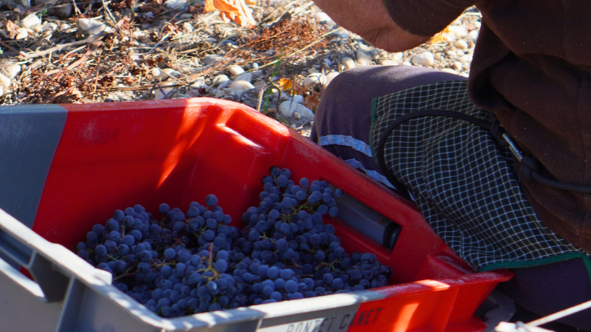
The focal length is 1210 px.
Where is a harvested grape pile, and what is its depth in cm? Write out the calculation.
Position in the image: (230, 251)
Endpoints: (83, 259), (386, 266)
Span in pixels = sqrt((386 - 83)^2 + (266 - 259)^2) = 303 px
Real span ≈ 30.1 cm
Distance from the camera = focal length * real span / span in pixels = 1210 * 30.1 / 303 = 120.2 cm
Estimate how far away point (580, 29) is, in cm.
103.7
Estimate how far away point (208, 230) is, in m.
1.216
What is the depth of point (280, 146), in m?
1.282
